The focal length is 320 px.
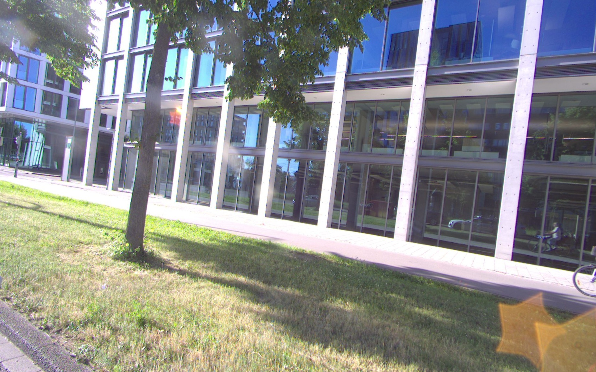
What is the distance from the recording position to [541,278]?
8862mm

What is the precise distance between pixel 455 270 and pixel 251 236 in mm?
6223

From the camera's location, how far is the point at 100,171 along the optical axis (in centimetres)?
5014

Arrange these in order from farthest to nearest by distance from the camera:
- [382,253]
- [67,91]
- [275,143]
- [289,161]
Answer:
[67,91] > [289,161] > [275,143] > [382,253]

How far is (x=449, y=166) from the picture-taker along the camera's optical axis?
14.4 m

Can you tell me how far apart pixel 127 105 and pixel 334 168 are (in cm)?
1939

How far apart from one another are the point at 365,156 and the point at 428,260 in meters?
7.79

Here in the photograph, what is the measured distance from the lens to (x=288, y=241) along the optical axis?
1042 cm

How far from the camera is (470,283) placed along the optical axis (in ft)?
23.9

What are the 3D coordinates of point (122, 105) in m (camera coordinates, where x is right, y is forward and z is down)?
(-13.87, 25.67, -6.08)

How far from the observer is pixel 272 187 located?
17579mm

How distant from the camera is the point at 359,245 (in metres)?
11.1

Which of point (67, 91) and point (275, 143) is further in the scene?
point (67, 91)

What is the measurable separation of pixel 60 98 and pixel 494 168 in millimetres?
49881

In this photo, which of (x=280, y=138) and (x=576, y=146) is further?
(x=576, y=146)

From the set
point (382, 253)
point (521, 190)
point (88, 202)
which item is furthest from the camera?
point (88, 202)

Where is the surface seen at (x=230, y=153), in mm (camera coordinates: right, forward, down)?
(-4464, 21474, -2098)

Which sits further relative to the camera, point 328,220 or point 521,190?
point 328,220

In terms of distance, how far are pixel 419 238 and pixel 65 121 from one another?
4662 cm

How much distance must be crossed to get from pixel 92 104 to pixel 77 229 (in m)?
25.6

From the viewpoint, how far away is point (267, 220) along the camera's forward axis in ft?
52.0

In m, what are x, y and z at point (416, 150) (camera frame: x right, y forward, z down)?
(4.96, 13.44, -1.42)

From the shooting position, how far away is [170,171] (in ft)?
81.6
